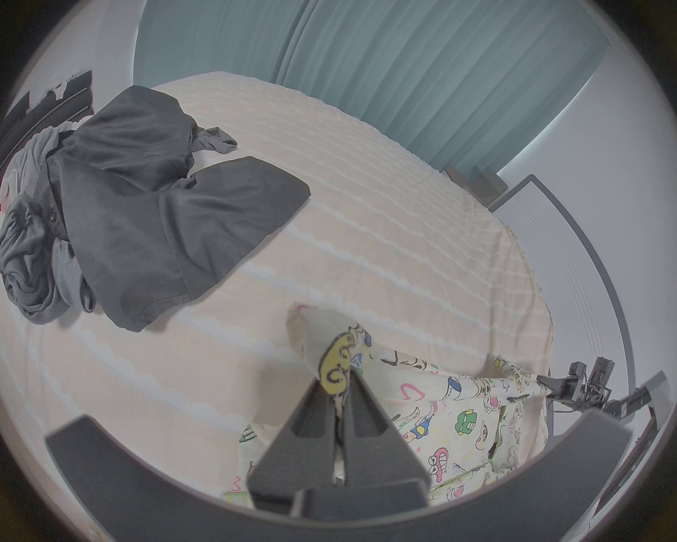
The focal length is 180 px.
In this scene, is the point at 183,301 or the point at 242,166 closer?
the point at 183,301

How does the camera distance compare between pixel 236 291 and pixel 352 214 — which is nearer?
pixel 236 291

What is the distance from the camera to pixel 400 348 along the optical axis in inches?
8.87

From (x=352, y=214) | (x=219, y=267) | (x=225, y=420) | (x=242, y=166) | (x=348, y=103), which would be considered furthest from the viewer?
(x=348, y=103)

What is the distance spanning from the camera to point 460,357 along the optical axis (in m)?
0.266

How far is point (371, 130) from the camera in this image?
76.1cm

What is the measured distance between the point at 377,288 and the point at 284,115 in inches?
22.99

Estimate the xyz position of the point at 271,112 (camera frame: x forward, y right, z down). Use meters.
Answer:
(0.431, -0.202, -0.486)

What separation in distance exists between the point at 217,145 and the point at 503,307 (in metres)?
0.815

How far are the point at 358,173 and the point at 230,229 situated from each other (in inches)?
14.23

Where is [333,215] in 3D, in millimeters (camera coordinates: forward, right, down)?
(300, -8, -93)

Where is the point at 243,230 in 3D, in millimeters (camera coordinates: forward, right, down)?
(189, -106, -46)

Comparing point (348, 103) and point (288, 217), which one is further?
point (348, 103)

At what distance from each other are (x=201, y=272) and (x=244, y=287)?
0.159ft

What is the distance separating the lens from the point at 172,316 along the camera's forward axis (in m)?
0.137

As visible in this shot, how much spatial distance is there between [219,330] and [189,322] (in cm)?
3.1

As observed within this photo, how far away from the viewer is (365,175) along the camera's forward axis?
0.434 metres

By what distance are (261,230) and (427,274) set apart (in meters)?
0.300

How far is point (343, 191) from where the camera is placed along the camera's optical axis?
13.85 inches

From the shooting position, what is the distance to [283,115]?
44.9 centimetres

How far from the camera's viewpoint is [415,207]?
18.34 inches

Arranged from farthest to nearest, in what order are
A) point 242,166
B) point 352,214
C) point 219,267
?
point 352,214 > point 242,166 > point 219,267

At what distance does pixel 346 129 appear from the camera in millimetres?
594
